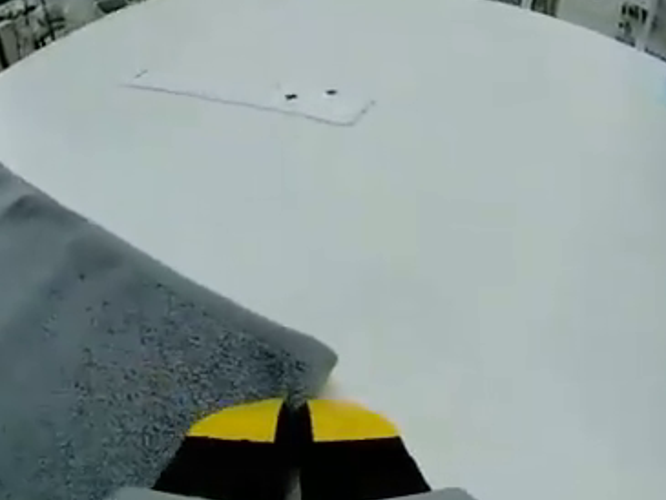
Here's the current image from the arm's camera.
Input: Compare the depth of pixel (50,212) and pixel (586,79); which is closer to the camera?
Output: pixel (50,212)
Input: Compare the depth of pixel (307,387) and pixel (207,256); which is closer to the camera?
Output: pixel (307,387)
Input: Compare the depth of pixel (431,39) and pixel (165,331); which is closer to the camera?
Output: pixel (165,331)
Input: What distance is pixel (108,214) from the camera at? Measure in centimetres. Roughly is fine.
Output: 21 centimetres
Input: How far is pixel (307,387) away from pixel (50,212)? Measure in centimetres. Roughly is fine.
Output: 20 centimetres
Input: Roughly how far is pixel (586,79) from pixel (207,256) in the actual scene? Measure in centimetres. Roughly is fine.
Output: 46 centimetres
